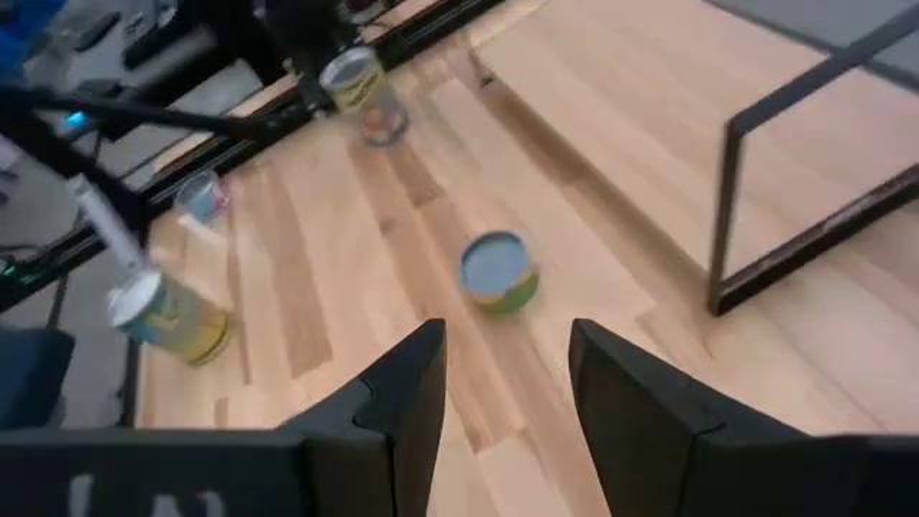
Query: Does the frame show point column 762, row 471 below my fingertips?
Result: yes
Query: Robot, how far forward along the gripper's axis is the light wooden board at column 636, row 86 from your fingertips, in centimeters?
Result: 35.5 centimeters
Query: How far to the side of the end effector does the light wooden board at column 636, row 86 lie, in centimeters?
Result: right: 14.4 centimeters
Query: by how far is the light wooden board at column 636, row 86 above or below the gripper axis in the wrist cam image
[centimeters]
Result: up: 5.9 centimeters
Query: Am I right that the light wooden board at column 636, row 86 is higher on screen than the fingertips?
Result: yes
